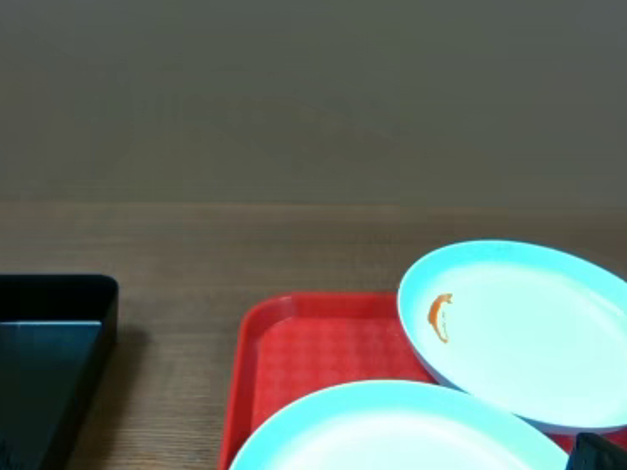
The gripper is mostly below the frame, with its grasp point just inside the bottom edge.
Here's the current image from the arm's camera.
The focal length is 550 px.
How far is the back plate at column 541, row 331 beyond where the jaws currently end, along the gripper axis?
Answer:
262 mm
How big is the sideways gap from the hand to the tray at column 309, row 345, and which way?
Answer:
Right: 12 mm
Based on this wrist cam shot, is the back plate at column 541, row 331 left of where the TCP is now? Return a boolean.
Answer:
False
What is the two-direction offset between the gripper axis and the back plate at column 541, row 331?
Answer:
Right: 178 mm, down: 140 mm
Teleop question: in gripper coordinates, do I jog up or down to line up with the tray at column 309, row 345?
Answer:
Down
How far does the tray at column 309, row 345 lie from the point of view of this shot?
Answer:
391 mm
